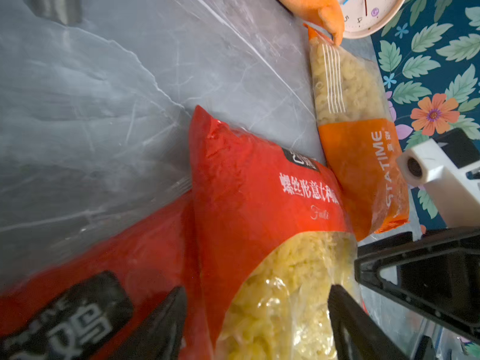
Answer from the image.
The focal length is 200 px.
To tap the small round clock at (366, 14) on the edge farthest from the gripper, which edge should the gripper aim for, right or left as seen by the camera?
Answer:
right
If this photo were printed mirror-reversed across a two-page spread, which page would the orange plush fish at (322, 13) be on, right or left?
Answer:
left
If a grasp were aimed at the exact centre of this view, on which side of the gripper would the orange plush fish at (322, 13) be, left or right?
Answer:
right
